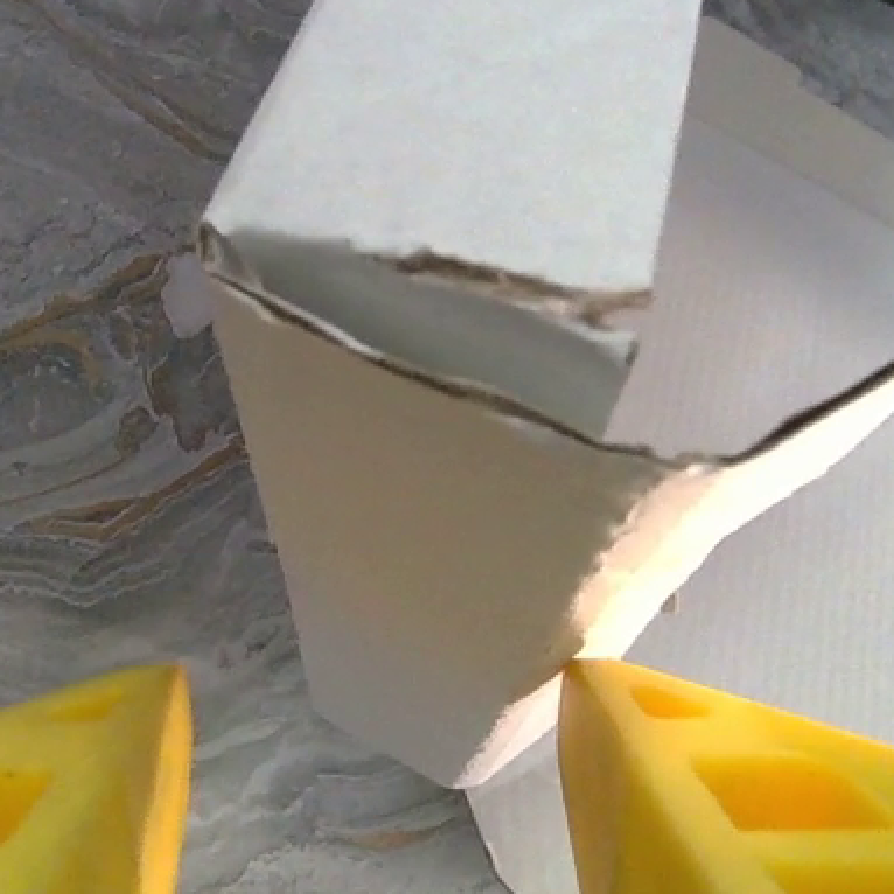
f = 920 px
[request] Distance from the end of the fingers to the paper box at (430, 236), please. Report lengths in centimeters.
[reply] Something like 5.9 cm.
